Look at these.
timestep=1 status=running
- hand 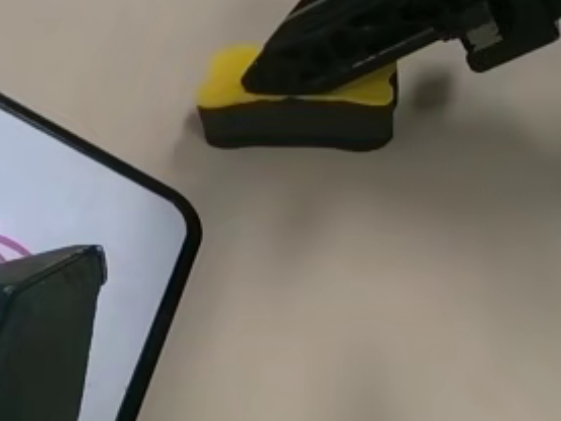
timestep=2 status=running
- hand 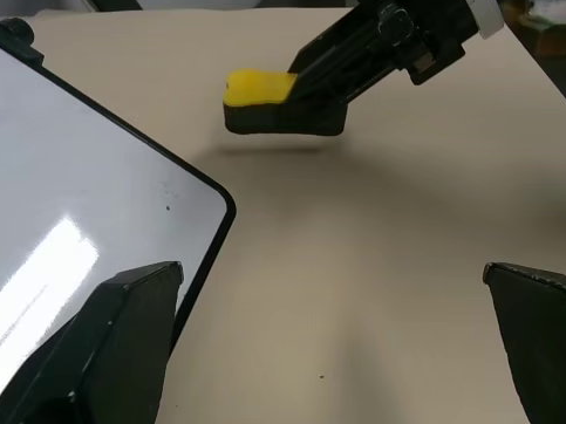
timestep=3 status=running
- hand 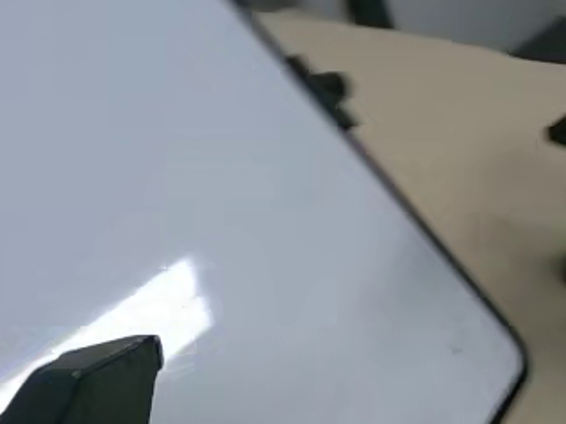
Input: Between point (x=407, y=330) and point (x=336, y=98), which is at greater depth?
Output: point (x=336, y=98)
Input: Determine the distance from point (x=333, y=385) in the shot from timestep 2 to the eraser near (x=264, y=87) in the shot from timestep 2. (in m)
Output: 0.161 m
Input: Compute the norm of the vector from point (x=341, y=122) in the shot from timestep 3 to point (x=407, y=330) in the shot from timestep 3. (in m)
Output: 0.080 m
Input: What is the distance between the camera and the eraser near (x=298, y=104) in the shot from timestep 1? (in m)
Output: 0.280 m
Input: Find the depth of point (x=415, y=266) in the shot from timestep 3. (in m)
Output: 0.231 m
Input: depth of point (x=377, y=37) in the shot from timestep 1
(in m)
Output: 0.257 m
